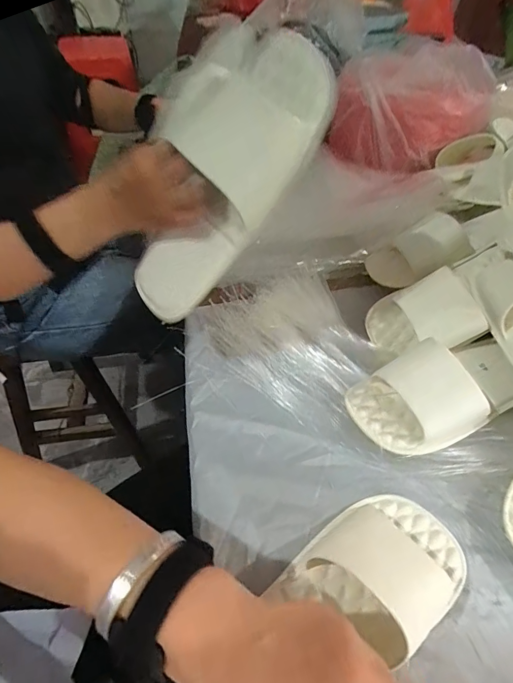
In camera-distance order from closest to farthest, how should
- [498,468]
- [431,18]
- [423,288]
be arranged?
[498,468], [423,288], [431,18]

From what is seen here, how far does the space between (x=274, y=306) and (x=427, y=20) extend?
53.35 inches

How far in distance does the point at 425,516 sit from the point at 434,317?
0.732ft

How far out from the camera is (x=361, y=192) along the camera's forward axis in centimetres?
63.9

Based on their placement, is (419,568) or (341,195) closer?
(419,568)

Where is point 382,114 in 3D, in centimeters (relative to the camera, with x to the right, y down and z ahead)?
(21.9, -39.4, 68.5)

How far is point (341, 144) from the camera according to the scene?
30.92 inches

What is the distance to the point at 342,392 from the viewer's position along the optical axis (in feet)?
1.446

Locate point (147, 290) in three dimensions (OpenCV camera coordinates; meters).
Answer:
(-0.115, -0.054, 0.415)

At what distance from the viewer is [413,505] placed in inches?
14.14

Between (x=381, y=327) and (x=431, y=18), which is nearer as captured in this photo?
(x=381, y=327)

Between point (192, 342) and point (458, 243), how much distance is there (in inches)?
14.75

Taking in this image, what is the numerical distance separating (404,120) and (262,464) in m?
0.627

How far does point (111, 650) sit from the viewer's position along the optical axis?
16.01 inches

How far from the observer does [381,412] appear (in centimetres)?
40.6

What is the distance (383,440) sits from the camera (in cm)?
39.0

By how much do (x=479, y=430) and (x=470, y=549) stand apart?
11.9 centimetres

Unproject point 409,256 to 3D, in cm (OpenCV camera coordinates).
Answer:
(21.3, -11.8, 54.8)

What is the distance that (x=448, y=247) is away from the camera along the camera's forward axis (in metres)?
0.530

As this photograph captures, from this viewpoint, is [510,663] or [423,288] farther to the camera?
[423,288]

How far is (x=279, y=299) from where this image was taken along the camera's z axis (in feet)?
1.636

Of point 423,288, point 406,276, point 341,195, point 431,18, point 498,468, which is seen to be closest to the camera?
point 498,468

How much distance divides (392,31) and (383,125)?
609mm
